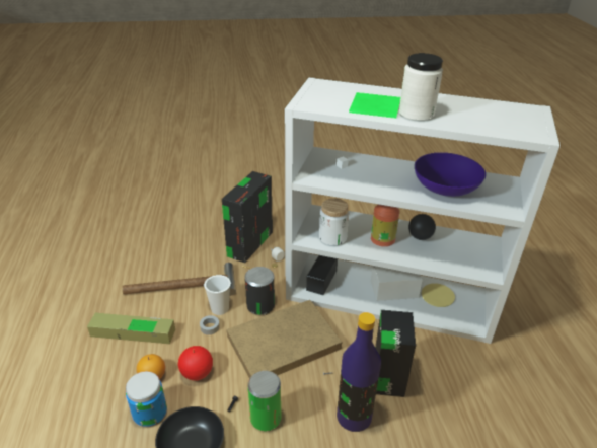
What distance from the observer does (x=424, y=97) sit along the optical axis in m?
1.00

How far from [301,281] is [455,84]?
172.2 cm

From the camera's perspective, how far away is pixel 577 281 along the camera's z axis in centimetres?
146.9

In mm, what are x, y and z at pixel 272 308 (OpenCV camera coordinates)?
(-69, 221, 1352)

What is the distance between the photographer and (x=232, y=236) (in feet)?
4.84

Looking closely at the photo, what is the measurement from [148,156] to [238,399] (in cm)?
118.3

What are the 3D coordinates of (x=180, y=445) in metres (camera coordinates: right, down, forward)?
(-0.238, 0.449, 1.048)

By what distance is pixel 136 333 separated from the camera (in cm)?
125.7

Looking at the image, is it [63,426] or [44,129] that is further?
[44,129]

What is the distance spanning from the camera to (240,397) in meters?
1.15

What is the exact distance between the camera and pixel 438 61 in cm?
98.0

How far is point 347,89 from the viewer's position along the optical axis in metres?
1.17

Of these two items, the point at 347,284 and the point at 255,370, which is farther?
the point at 347,284

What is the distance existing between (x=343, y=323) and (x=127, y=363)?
20.97 inches

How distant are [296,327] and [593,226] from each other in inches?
42.45

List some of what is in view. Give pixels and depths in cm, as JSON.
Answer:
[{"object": "hammer", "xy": [179, 283], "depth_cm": 141.0}, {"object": "jar", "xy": [421, 86], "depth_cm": 99.0}, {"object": "bottle", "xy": [384, 225], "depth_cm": 123.8}, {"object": "block", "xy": [321, 275], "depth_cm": 137.0}]

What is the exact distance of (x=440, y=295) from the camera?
1.39m
